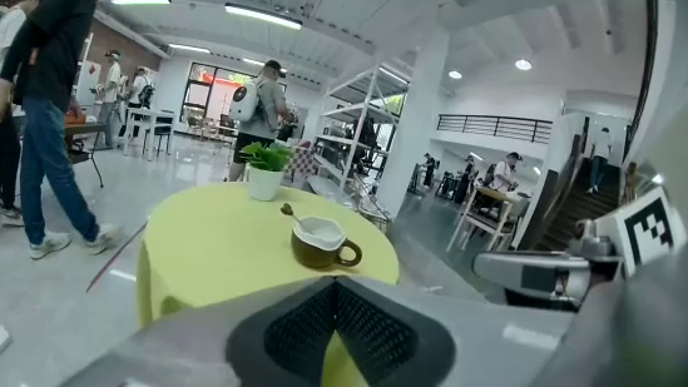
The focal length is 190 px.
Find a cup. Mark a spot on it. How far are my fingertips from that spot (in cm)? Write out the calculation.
Where the fingertips would meet: pixel (340, 265), depth ≈ 11.0 cm
Cup: pixel (316, 247), depth ≈ 28.9 cm
Ahead = object depth − fingertip depth = 28.9 − 11.0 = 17.9 cm
Right of the fingertips ≈ -2.5 cm
Down from the fingertips ≈ 5.6 cm
Total distance = √(ahead² + right² + down²) = √(17.9² + (-2.5)² + 5.6²) = 18.9 cm
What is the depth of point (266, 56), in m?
4.037
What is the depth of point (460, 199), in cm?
419.7
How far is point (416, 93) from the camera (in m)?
1.746
